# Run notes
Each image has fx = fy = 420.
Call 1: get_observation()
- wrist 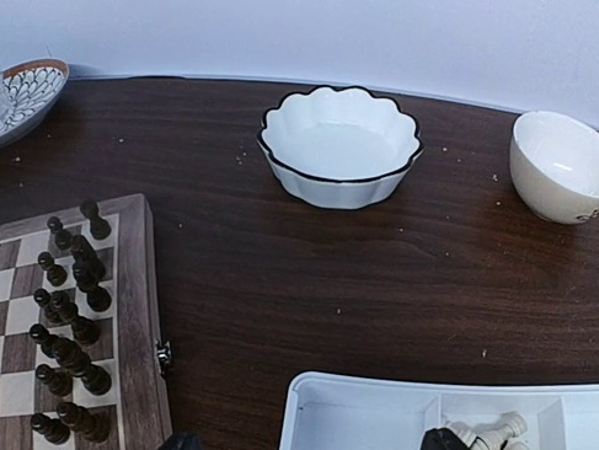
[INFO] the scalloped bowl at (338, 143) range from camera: 392 mm
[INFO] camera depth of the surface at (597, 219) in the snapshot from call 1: 340 mm
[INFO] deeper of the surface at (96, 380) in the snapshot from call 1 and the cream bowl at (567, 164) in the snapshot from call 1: The cream bowl at (567, 164) in the snapshot from call 1
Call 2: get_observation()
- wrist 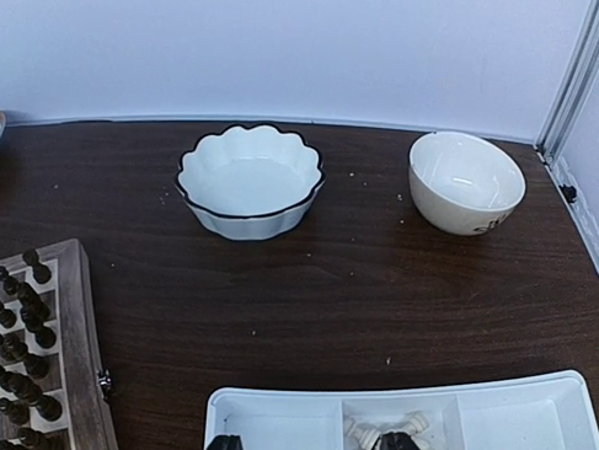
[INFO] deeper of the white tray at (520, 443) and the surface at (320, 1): The surface at (320, 1)
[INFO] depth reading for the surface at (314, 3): 439 mm
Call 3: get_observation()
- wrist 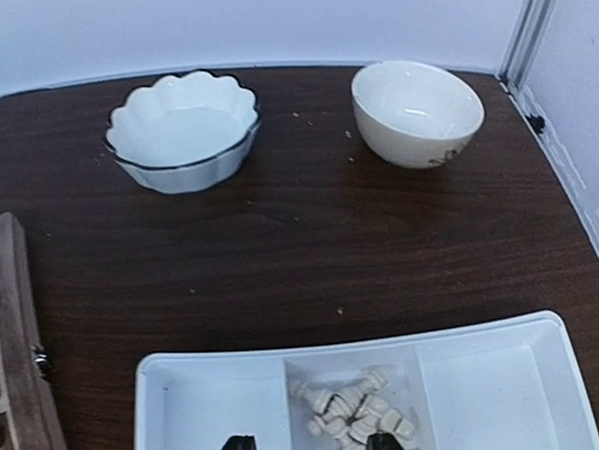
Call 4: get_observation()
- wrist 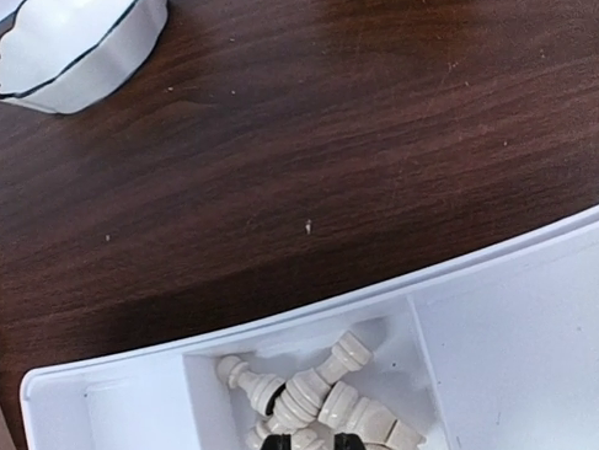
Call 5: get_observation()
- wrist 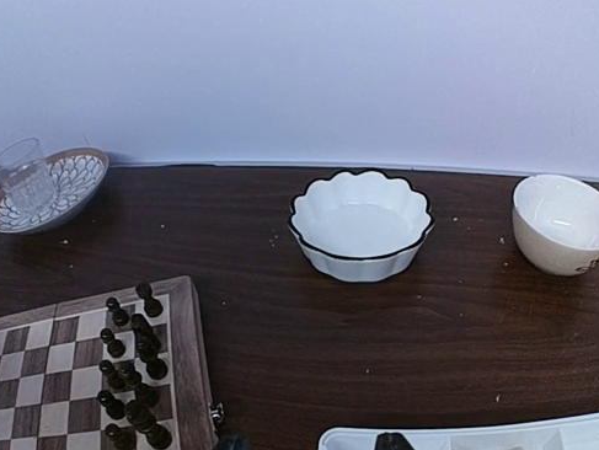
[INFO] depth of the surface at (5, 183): 481 mm
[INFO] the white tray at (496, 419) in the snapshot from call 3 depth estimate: 234 mm
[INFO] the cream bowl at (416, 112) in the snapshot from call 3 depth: 387 mm
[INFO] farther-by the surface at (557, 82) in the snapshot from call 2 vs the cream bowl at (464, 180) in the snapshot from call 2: 68 mm
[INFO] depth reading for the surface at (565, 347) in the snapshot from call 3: 226 mm
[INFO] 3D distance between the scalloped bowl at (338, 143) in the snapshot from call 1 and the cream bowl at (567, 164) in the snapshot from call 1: 229 mm
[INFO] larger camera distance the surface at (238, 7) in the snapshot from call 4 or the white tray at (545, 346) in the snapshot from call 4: The surface at (238, 7) in the snapshot from call 4
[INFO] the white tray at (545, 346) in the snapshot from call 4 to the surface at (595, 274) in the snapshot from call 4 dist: 37 mm
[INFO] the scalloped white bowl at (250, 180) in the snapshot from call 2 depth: 429 mm
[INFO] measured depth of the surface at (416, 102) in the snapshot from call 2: 531 mm
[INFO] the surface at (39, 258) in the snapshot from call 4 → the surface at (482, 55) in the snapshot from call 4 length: 266 mm
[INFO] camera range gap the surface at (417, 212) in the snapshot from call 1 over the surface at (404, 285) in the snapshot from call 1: 48 mm
